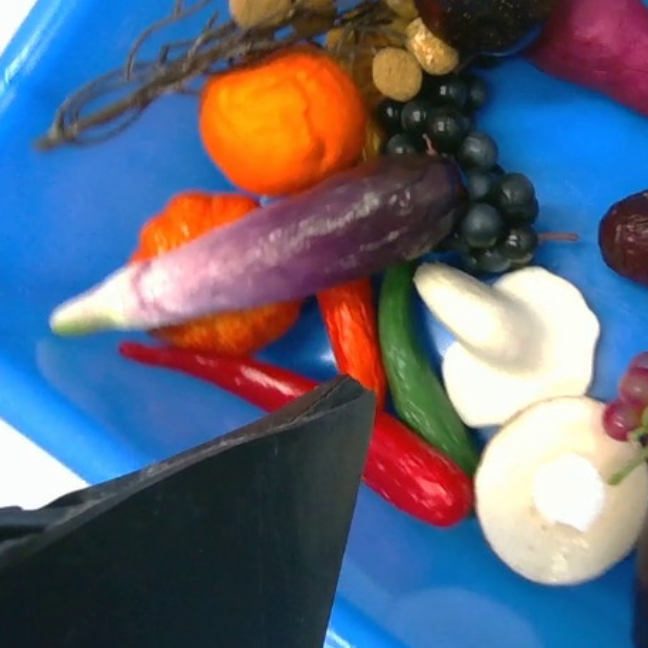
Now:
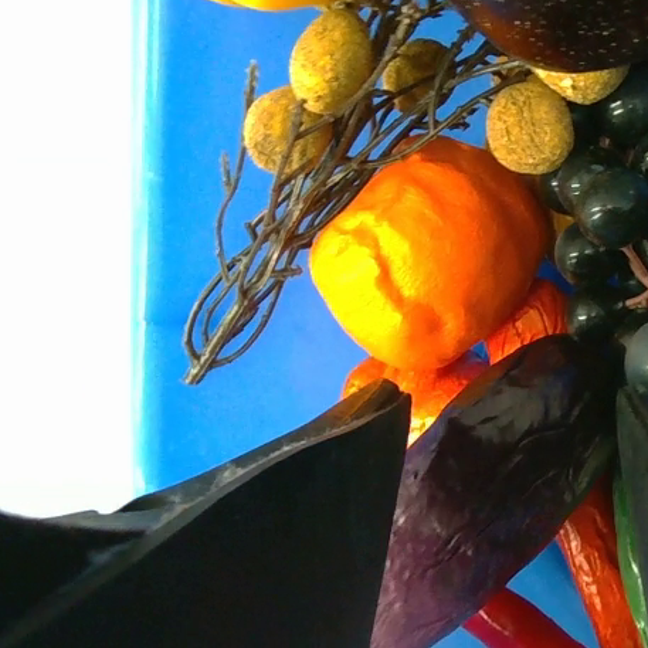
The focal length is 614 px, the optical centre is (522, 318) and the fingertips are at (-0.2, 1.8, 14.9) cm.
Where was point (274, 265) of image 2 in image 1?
[182, 81]
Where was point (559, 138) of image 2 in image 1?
[415, 84]
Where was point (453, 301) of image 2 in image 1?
[337, 144]
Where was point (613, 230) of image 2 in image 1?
[444, 142]
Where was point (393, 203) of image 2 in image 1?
[317, 73]
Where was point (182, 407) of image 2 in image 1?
[5, 165]
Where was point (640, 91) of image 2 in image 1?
[455, 84]
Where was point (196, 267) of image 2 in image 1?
[99, 56]
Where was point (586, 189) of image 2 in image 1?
[432, 116]
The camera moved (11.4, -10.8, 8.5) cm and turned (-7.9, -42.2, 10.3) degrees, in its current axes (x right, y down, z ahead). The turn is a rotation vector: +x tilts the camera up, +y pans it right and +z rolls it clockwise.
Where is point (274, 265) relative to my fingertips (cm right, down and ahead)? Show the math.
Same point in image 1: (182, 81)
Lens distortion: small
With the camera's turn undone = (182, 81) rotated by (7.9, 42.2, -10.3) degrees = (618, 34)
Parallax in x = 618 − 274 = 344 px
Pixels from centre = 618 − 522 = 96 px
Depth = (focal length × move right − pixels from centre × move ahead) / parallax = (614 × 11.4 − 96 × 8.5) / 344 = (6999.6 − 816) / 344 = 6183.6 / 344 = 18.0 cm
Right of the camera = (x − centre x) × depth / focal length = (274 − 522) × 18.0 / 614 = -7.3 cm
Down from the camera = (y − centre y) × depth / focal length = (265 − 318) × 18.0 / 614 = -1.6 cm
From the fingertips = (right, down, depth) − fingertips = (-7.3, -1.6, 18.0) − (-0.2, 1.8, 14.9) = (-7.1, -3.4, 3.1) cm
If I closed now, would that point be between the fingertips? no
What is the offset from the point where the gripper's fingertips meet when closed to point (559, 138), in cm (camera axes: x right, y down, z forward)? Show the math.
Same point in image 1: (415, 84)
Lens distortion: small
With the camera's turn undone = (415, 84) rotated by (7.9, 42.2, -10.3) degrees = (854, -82)
Parallax in x = 854 − 559 = 295 px
Pixels from centre = 854 − 522 = 332 px
Depth = (focal length × move right − pixels from centre × move ahead) / parallax = (614 × 11.4 − 332 × 8.5) / 295 = (6999.6 − 2822) / 295 = 4177.6 / 295 = 14.2 cm
Right of the camera = (x − centre x) × depth / focal length = (559 − 522) × 14.2 / 614 = 0.9 cm
Down from the camera = (y − centre y) × depth / focal length = (138 − 318) × 14.2 / 614 = -4.2 cm
From the fingertips = (right, down, depth) − fingertips = (0.9, -4.2, 14.2) − (-0.2, 1.8, 14.9) = (1.1, -6.0, -0.7) cm
If I closed now, would that point be between the fingertips? no
